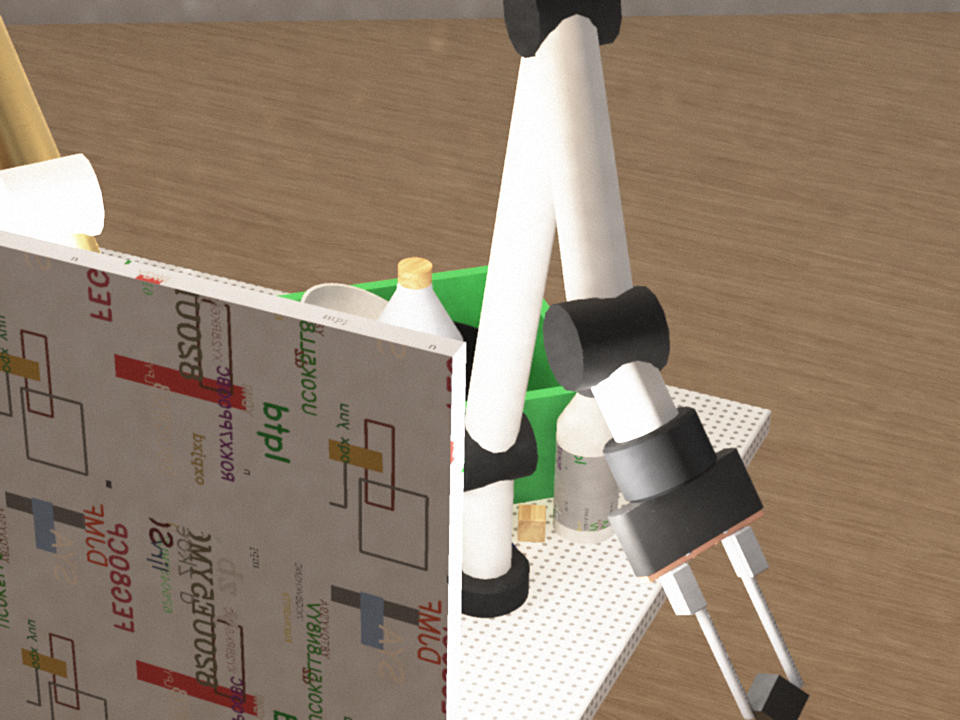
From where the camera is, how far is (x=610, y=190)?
170.1cm

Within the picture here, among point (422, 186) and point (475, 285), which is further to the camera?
point (422, 186)

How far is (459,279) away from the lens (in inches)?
96.92

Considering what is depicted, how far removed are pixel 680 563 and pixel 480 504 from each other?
0.461 m

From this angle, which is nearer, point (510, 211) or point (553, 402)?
point (510, 211)

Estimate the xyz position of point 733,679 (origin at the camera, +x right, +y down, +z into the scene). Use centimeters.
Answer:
(18.1, 22.8, 168.5)

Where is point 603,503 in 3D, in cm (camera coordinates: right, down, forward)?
(11.7, 13.6, 224.2)

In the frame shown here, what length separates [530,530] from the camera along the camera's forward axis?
2256 millimetres

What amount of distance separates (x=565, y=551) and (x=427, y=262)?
339mm

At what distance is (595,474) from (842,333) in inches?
82.14

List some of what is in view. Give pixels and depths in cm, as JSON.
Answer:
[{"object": "bottle", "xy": [583, 473], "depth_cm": 222.1}]

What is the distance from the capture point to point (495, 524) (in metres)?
2.125

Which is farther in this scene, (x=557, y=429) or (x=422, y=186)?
(x=422, y=186)

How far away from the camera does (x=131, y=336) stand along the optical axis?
5.329ft

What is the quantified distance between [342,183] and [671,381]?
37.11 inches

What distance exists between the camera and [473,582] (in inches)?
84.63

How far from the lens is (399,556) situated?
1621mm

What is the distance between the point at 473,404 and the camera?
6.739 feet
